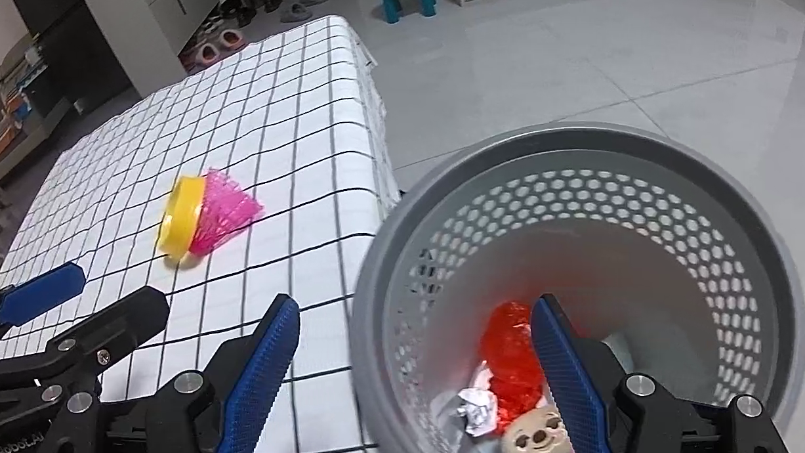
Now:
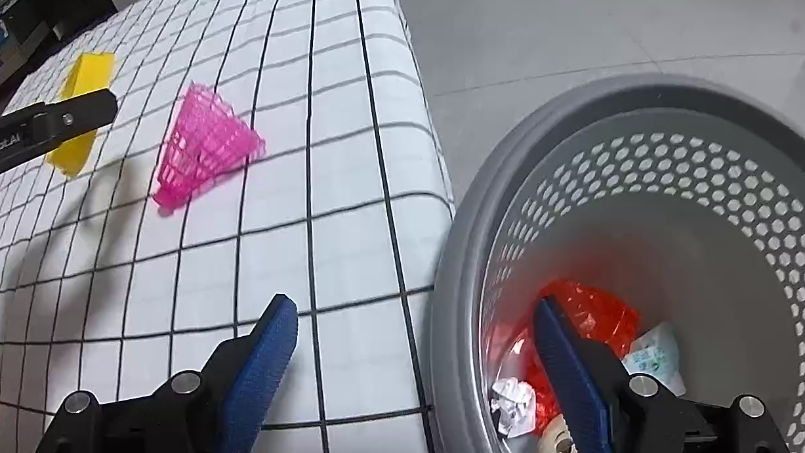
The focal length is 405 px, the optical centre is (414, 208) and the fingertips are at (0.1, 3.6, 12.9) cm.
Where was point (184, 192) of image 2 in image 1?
[208, 244]
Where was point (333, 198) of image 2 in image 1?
[306, 241]
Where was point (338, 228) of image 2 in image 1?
[308, 260]
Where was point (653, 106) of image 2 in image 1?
[557, 147]
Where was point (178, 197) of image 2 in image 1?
[204, 247]
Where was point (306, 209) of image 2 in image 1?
[289, 250]
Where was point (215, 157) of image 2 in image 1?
[229, 219]
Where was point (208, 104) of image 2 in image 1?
[222, 182]
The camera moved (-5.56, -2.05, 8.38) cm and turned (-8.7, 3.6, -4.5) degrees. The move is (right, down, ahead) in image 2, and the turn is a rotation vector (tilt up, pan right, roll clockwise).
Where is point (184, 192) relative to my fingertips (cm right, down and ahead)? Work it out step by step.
In image 1: (208, 244)
Lens distortion: too large to triangulate
Depth by eye: about 19.9 cm
Right of the camera: about -12.8 cm
Down from the camera: about -0.9 cm
From the fingertips = (right, down, depth) - fingertips = (-12.8, -0.9, 19.9) - (0.1, 3.6, 12.9) = (-12.9, -4.5, 7.0) cm
Between the fingers? no
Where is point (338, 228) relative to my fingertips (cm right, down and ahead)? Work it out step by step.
In image 1: (308, 260)
Lens distortion: too large to triangulate
Depth by eye: about 18.2 cm
Right of the camera = (x - centre x) * depth / focal length = (338 - 414) * 18.2 / 405 = -3.4 cm
Down from the camera = (y - centre y) * depth / focal length = (228 - 208) * 18.2 / 405 = 0.9 cm
From the fingertips = (right, down, depth) - fingertips = (-3.4, 0.9, 18.2) - (0.1, 3.6, 12.9) = (-3.5, -2.7, 5.3) cm
Between the fingers? no
